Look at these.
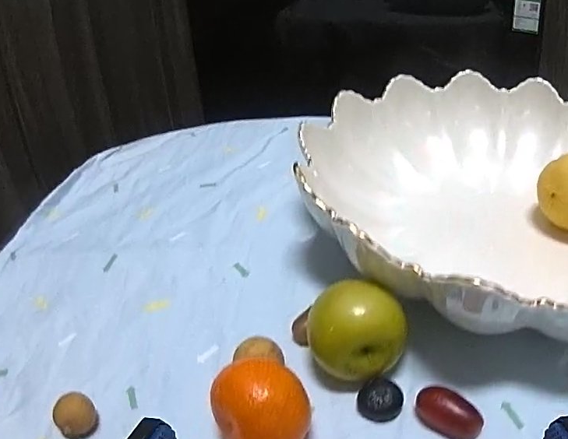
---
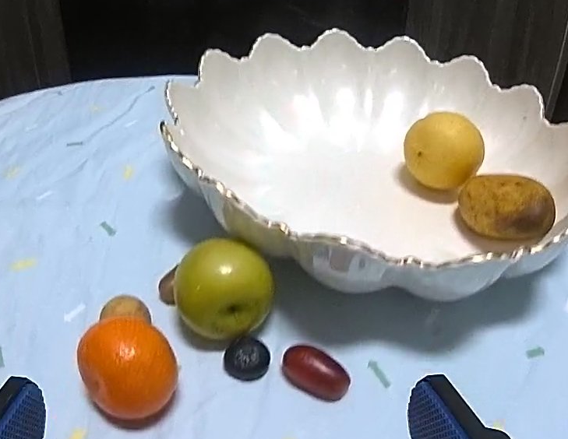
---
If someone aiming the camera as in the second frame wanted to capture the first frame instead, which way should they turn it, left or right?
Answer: left
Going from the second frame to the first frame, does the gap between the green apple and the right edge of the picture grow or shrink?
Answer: shrink
